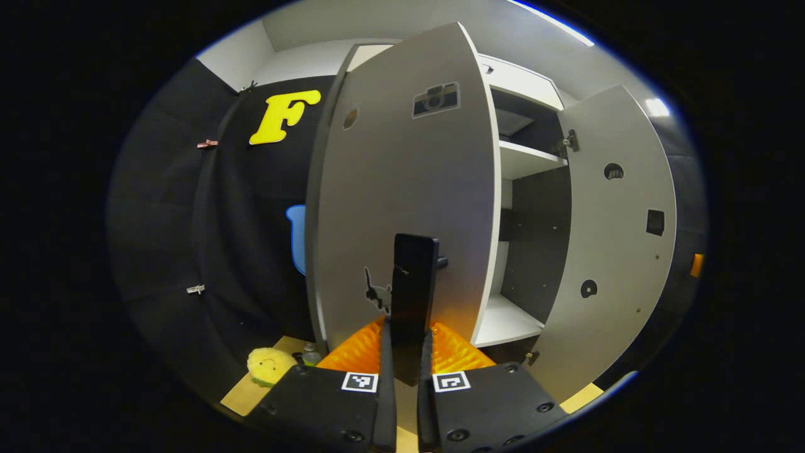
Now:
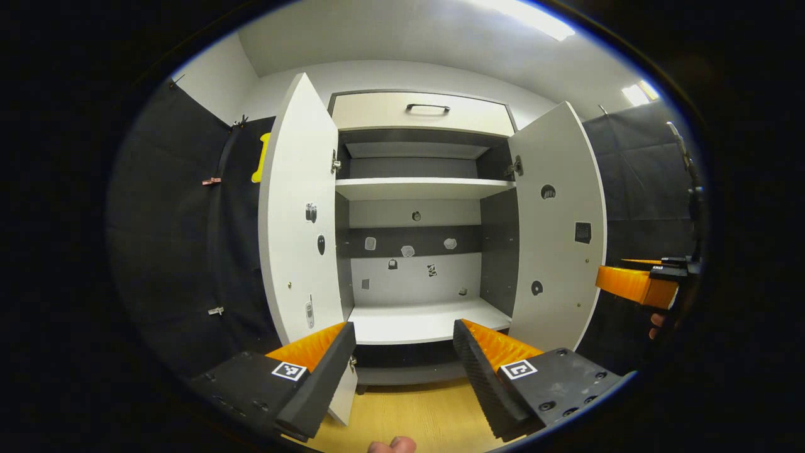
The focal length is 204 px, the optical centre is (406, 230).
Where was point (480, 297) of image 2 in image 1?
[502, 295]
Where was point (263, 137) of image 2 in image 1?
[269, 100]
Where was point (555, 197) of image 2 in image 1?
[622, 178]
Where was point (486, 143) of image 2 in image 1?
[532, 114]
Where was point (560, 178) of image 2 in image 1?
[625, 158]
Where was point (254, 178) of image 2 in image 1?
[253, 141]
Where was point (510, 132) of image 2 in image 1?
[559, 106]
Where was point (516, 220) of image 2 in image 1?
[565, 205]
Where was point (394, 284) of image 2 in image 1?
hidden
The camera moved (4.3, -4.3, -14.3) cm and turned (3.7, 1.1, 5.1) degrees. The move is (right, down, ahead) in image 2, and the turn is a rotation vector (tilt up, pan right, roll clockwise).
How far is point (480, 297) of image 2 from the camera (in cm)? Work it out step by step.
In image 1: (502, 295)
Lens distortion: too large to triangulate
Depth by eye ≈ 77.7 cm
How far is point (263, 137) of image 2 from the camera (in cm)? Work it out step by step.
In image 1: (269, 100)
Lens distortion: too large to triangulate
Depth by eye ≈ 72.7 cm
